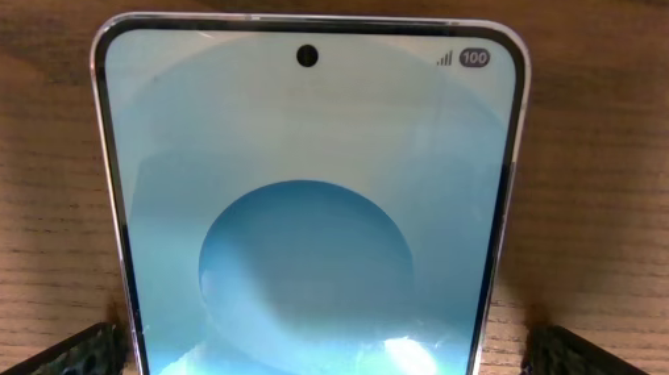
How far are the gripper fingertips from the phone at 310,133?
2.0 in.

